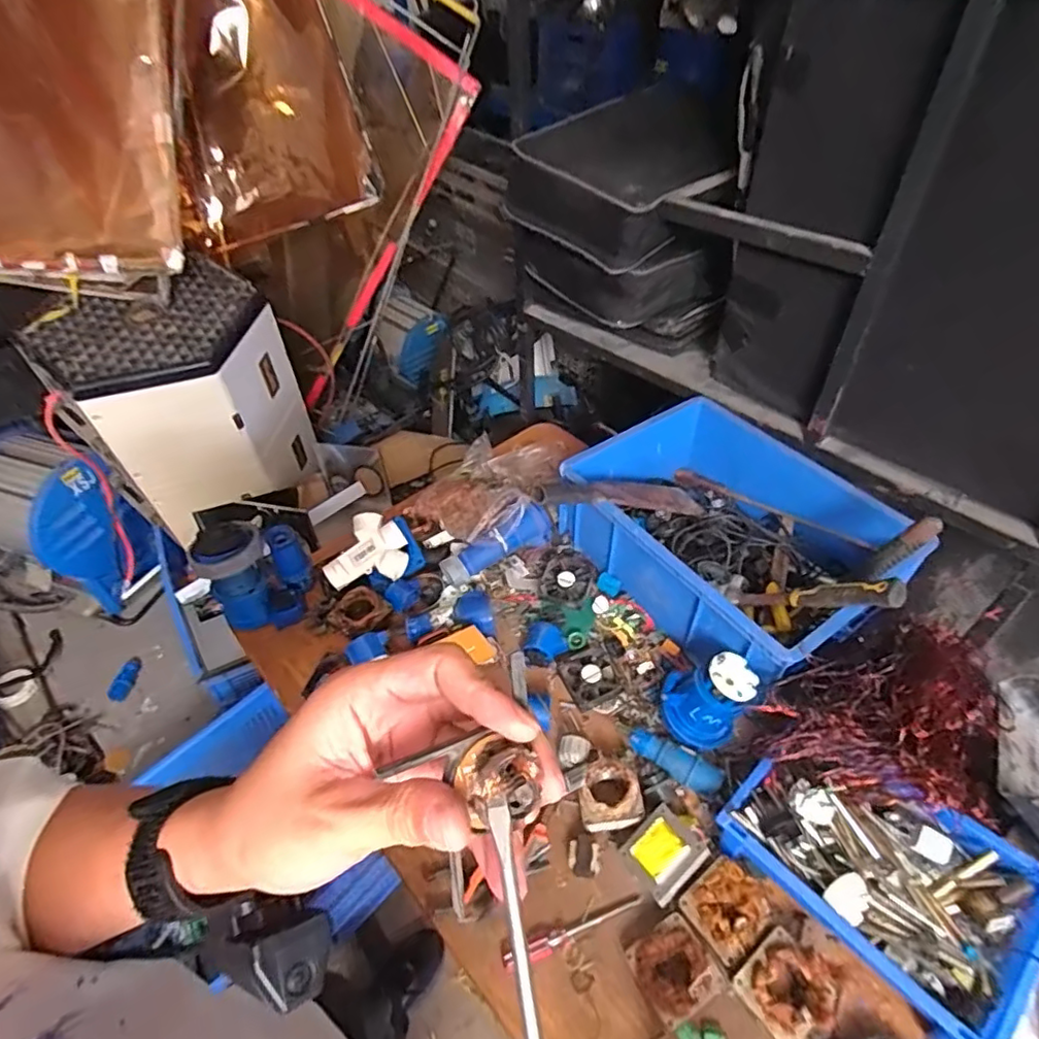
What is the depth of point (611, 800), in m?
0.783
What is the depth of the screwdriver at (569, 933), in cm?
72.7
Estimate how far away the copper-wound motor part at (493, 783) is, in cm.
19.8
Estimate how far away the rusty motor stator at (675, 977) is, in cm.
68.3
